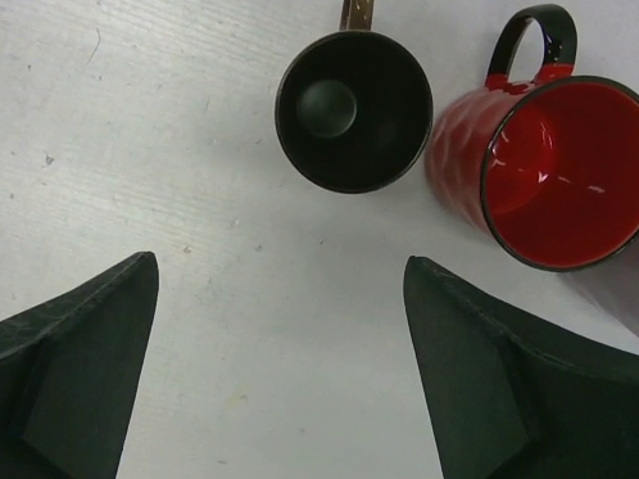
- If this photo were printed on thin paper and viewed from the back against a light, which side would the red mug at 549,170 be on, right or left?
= left
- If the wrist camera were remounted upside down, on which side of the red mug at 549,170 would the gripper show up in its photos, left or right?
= right
